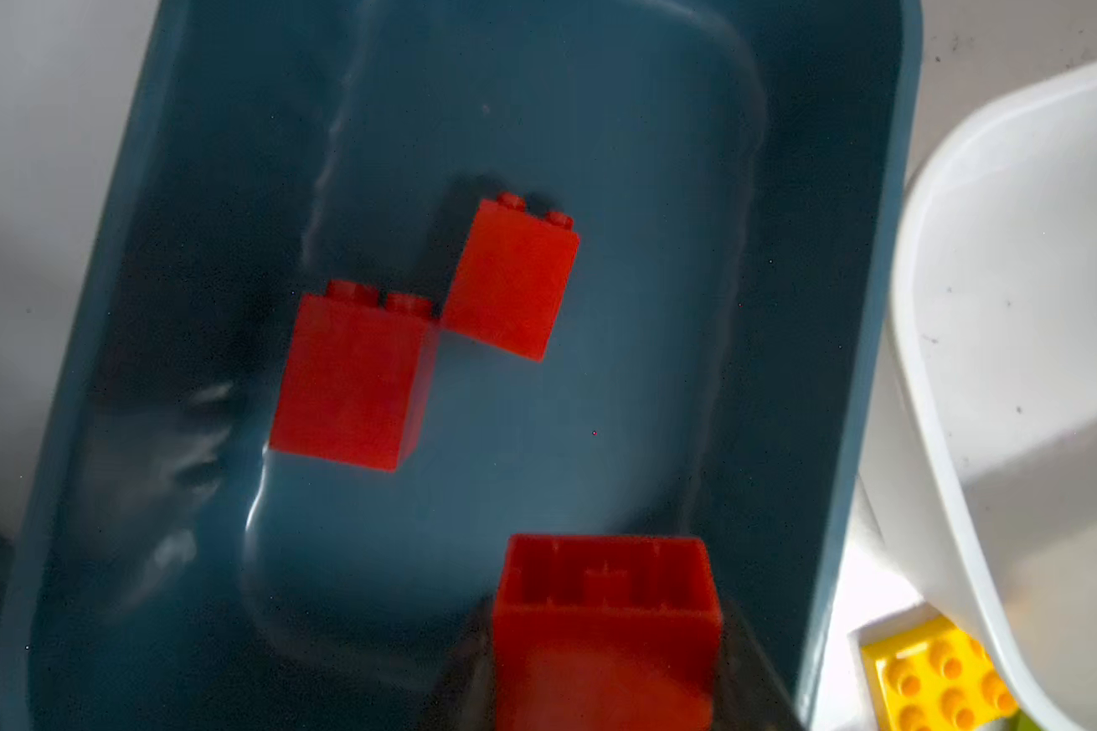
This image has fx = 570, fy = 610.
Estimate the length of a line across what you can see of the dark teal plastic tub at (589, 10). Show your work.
True size ≈ 16.3 cm
Edges: (92, 257), (867, 392)
Size in pixels = sqrt((867 - 92)^2 + (392 - 257)^2) = 787 px
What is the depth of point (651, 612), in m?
0.078
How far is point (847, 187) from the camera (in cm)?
14.6
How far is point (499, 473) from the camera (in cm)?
18.1
